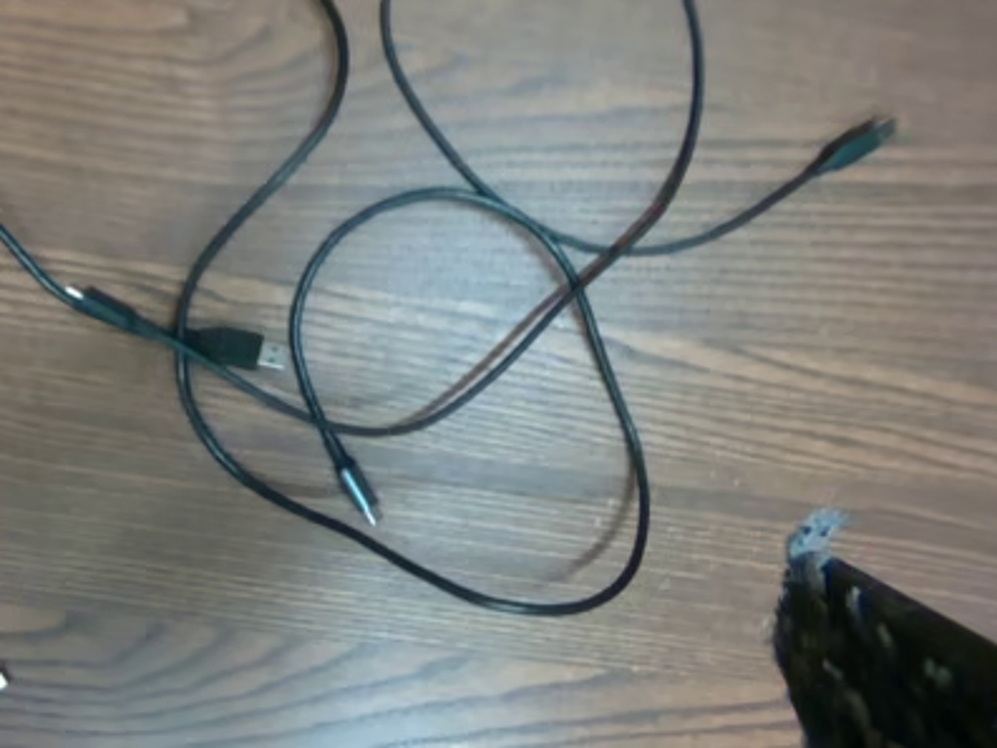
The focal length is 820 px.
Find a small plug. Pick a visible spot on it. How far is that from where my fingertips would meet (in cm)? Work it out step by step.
Where the fingertips would meet: pixel (382, 585), depth ≈ 9.5 cm
Small plug: pixel (859, 139), depth ≈ 41.0 cm
Forward = object depth − fingertip depth = 41.0 − 9.5 = 31.5 cm
Right of the fingertips ≈ 23.8 cm
Down from the fingertips ≈ -11.3 cm
Distance = √(forward² + right² + down²) = √(31.5² + 23.8² + (-11.3)²) = 41.1 cm
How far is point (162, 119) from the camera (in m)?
0.383
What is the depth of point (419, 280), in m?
0.390
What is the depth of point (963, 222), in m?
0.420
